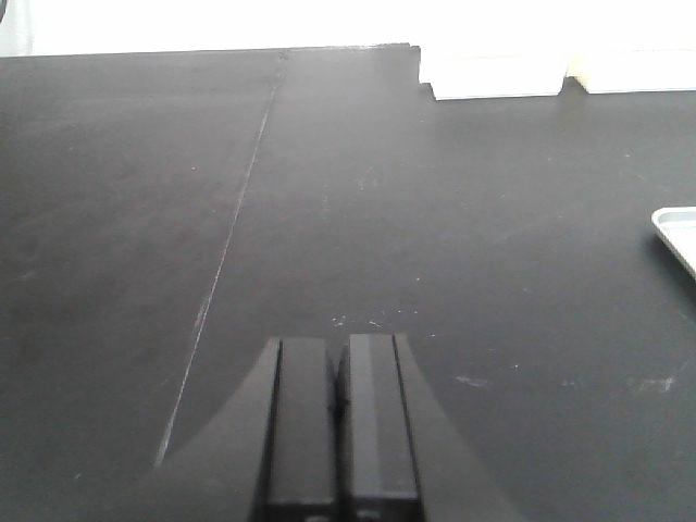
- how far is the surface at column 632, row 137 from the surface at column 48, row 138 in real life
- 55.8 cm
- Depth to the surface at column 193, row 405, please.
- 27.6 cm
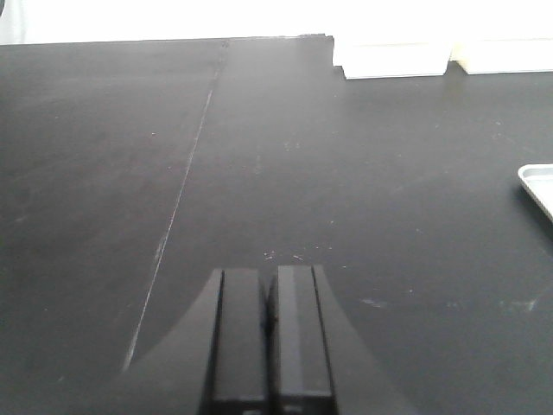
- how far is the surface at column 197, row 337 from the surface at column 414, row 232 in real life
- 27.8 cm
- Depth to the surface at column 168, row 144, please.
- 45.7 cm
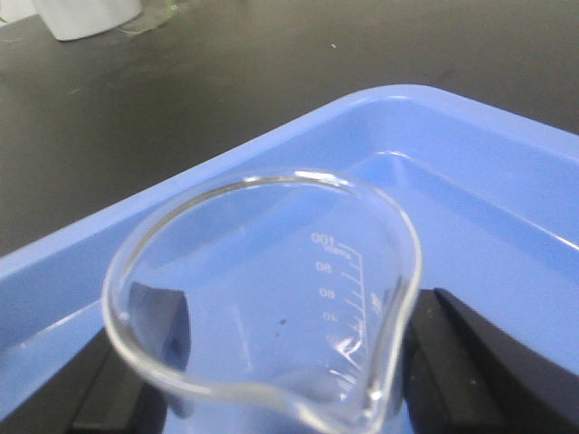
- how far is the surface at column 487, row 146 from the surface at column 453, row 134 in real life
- 1.7 cm
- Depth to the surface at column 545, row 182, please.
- 17.3 cm
